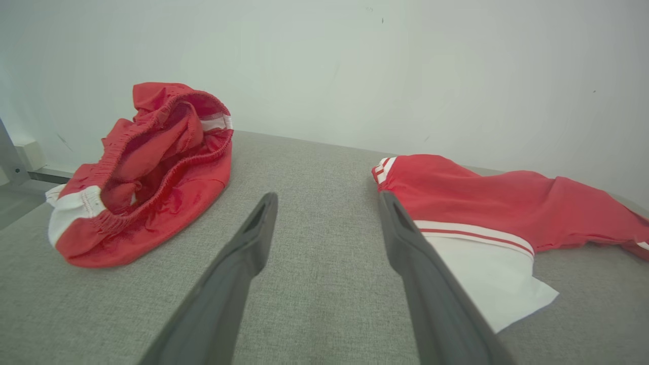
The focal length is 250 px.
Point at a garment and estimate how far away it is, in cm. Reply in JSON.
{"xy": [132, 198], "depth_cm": 23.6}
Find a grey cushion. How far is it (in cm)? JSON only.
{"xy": [84, 316], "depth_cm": 17.6}
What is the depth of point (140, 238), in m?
0.223
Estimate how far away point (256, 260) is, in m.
0.084
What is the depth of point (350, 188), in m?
0.345
